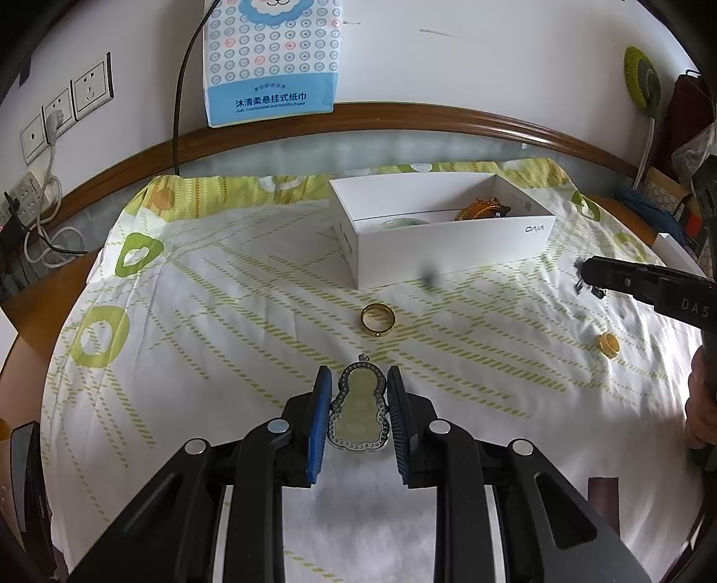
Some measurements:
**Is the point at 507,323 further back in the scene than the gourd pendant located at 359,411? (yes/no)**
yes

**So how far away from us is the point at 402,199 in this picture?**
About 25.0 cm.

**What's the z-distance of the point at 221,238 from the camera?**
That's 24.2 cm.

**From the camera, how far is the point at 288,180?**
The camera is 32.2 cm from the point at 288,180.

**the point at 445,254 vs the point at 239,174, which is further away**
That would be the point at 239,174.

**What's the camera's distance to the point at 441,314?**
Roughly 17.3 cm from the viewpoint.

